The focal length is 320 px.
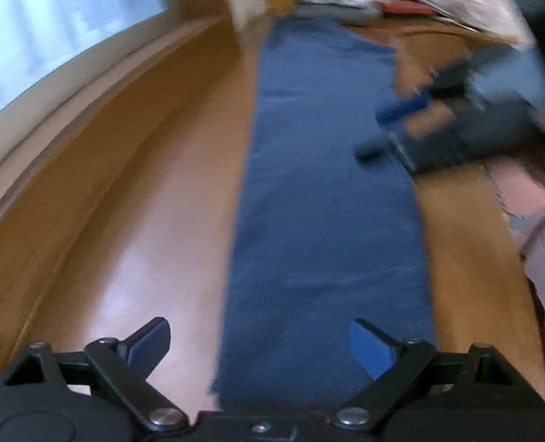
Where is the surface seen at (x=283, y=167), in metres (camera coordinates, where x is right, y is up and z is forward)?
(0.011, 0.054, 0.322)

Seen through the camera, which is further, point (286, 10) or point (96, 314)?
point (286, 10)

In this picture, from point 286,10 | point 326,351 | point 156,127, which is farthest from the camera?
point 286,10

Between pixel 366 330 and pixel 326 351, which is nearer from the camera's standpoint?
pixel 366 330

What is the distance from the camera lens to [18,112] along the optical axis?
282 millimetres

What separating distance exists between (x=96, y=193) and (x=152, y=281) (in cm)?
15.7

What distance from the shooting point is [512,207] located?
1.286 metres

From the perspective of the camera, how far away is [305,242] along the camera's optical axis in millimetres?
252

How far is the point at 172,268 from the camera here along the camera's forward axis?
10.07 inches

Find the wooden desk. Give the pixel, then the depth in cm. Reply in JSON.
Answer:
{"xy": [150, 220], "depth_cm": 30.1}

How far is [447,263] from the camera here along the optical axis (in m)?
0.221

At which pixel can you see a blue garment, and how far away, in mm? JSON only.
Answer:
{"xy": [325, 229], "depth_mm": 259}

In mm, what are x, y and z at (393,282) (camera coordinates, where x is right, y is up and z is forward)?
(88, -43, 215)

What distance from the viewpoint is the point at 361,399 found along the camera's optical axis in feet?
0.212

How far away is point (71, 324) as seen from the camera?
22.2 cm

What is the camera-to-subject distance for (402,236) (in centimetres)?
24.2

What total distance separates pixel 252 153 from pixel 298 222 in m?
0.118

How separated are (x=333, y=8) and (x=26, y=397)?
1.042 m

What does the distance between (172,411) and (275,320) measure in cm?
15.2
